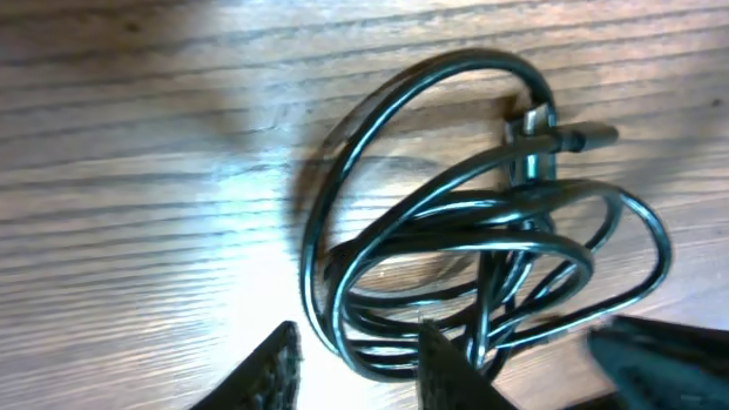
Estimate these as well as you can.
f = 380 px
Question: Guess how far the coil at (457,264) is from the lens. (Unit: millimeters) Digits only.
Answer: 167

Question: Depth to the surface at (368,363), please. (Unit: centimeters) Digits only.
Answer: 14.6

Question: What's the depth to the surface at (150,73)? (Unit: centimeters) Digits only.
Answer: 8.3

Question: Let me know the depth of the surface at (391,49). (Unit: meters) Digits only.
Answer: 0.096

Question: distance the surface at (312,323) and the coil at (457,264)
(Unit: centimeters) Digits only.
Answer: 6.9

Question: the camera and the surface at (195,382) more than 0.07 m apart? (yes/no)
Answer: yes

